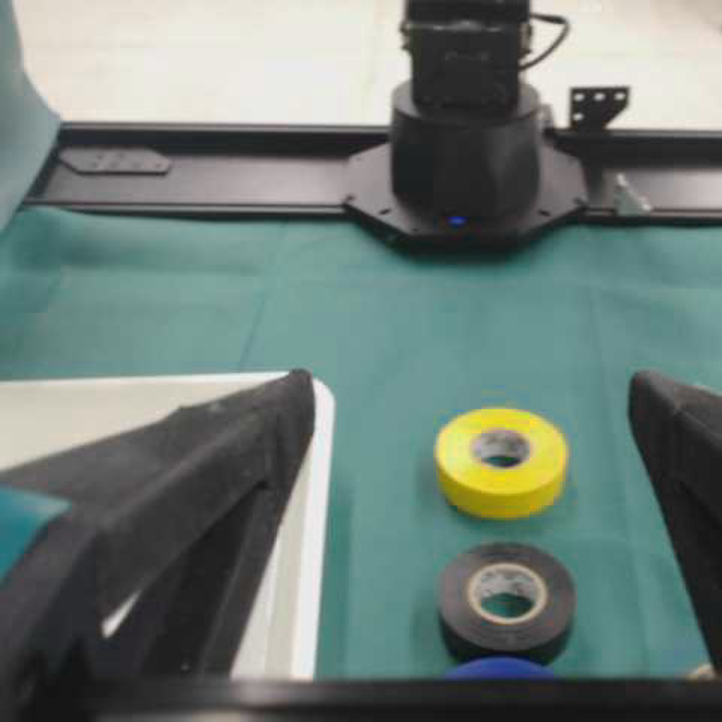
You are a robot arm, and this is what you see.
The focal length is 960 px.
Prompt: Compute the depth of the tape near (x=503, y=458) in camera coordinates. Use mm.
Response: That's 557 millimeters.

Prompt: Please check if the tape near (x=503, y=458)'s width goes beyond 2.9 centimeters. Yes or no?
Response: Yes.

